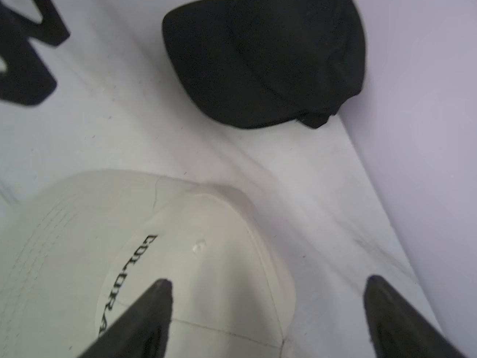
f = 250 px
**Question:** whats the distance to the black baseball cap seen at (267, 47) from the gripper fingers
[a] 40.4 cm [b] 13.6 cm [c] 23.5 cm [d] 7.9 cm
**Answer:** [c]

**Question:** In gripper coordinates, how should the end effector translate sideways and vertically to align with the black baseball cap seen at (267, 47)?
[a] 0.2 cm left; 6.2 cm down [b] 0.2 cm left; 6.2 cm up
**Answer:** [b]

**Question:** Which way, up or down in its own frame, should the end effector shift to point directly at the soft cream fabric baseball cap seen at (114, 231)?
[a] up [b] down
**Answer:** [b]

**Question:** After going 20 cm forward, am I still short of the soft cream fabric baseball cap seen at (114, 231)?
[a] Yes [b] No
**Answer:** [b]

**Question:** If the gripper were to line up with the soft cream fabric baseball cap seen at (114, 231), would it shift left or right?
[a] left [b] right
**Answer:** [a]

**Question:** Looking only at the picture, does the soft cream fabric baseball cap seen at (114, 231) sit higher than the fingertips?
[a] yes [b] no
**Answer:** [a]

